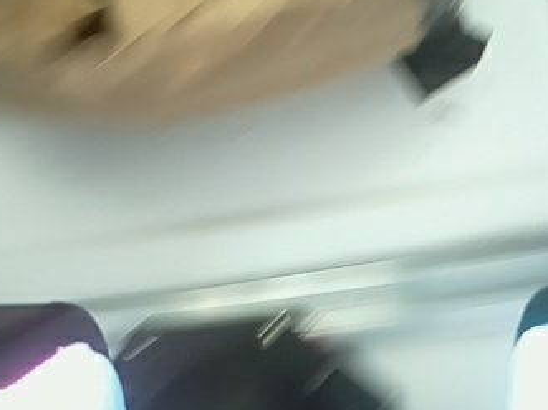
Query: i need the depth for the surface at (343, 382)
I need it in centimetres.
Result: Approximately 24.0 cm
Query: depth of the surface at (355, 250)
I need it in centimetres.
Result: Approximately 25.6 cm
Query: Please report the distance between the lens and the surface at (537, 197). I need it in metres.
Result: Approximately 0.251 m
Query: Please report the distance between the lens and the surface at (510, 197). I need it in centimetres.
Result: Approximately 25.2 cm
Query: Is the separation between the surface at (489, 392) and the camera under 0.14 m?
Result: No
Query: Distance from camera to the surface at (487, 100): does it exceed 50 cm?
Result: No
